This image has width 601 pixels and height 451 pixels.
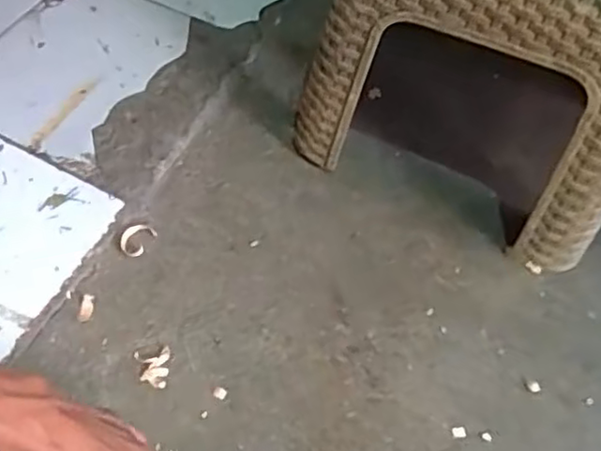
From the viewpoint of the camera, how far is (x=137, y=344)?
613 mm

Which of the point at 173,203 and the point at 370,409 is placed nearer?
the point at 370,409

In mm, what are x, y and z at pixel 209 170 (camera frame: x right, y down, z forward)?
(-105, -63, 742)

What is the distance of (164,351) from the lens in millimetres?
611

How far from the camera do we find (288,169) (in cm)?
75.1

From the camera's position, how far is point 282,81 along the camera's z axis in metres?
0.829

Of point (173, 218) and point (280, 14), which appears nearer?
point (173, 218)

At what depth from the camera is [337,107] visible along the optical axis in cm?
67.8

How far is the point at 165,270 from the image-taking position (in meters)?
0.663

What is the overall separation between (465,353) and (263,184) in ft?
0.863

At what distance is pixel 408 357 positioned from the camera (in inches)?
25.38

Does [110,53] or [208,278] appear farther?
[110,53]

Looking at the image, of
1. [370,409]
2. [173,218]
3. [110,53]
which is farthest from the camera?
[110,53]

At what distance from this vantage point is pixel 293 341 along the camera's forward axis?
0.640 meters

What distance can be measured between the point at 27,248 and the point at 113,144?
156 millimetres

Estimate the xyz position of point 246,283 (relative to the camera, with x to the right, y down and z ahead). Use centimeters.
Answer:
(-5.6, 5.7, 66.6)

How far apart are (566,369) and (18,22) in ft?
2.391

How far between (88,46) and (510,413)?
606 mm

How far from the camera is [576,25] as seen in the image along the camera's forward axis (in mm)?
527

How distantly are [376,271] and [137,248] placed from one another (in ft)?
0.798

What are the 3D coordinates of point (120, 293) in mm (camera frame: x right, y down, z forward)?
(-179, 67, 643)

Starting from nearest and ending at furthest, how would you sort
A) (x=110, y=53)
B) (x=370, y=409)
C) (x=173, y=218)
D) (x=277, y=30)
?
(x=370, y=409) → (x=173, y=218) → (x=110, y=53) → (x=277, y=30)

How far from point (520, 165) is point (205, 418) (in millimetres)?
462
